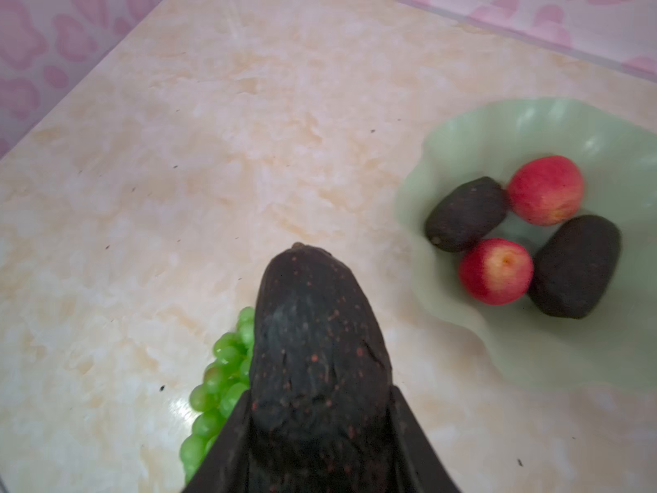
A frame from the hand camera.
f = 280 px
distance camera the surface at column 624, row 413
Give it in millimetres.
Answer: It's roughly 230 millimetres from the lens.
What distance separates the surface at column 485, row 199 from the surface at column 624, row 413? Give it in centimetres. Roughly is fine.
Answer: Just about 19 centimetres.
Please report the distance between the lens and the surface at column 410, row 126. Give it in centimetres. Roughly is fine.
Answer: Roughly 33 centimetres from the viewpoint.
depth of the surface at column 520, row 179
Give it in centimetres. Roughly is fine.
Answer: Approximately 25 centimetres.
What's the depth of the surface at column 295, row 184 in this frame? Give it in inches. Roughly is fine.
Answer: Roughly 13 inches from the viewpoint.
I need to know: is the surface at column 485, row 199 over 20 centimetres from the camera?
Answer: Yes.
